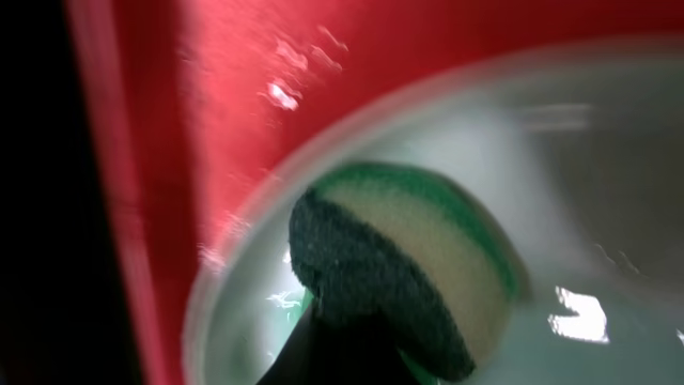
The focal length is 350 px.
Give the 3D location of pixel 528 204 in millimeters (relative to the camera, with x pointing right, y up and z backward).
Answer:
(45, -3, -83)

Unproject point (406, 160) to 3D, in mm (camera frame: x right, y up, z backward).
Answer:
(15, 8, -83)

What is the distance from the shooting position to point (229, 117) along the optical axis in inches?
3.42

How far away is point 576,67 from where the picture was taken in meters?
0.072

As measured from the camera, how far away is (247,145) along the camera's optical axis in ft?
0.292

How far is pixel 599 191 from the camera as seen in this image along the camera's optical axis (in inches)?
3.12

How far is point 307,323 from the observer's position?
0.251 ft

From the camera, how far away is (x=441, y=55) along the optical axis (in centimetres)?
7.5

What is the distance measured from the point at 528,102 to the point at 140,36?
0.303ft

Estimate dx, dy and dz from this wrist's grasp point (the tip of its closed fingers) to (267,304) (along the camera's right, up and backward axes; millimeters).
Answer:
(-22, 0, -9)

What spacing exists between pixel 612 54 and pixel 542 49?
0.045ft

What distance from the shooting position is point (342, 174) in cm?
8.5

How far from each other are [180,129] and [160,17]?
1.05 inches

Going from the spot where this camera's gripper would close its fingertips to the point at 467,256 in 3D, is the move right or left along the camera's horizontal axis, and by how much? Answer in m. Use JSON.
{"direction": "right", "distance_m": 0.032}

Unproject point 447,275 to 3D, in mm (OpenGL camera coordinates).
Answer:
(25, -20, -84)

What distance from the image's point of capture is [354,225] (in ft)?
0.265

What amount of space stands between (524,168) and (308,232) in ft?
0.174

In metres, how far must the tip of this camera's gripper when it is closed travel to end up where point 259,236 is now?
0.031

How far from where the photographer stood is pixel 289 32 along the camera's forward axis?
78mm

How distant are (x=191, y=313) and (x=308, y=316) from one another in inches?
1.91
